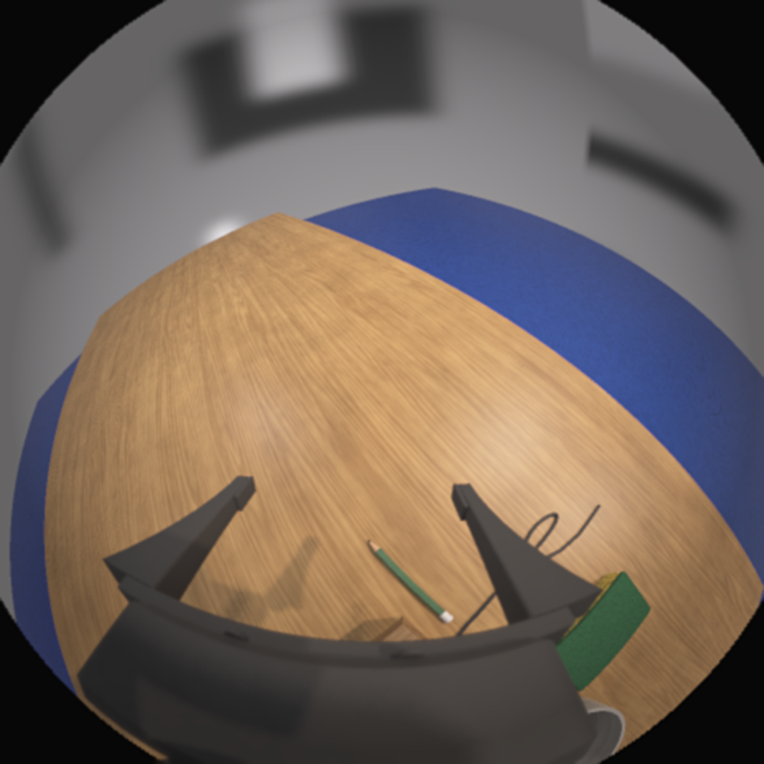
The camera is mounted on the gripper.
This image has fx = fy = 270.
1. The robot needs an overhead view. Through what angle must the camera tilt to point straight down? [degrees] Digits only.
40
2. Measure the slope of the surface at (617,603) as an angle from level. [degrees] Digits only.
0
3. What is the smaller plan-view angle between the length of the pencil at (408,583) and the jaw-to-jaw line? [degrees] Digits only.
49
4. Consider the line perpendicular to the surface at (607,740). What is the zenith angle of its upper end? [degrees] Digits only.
89
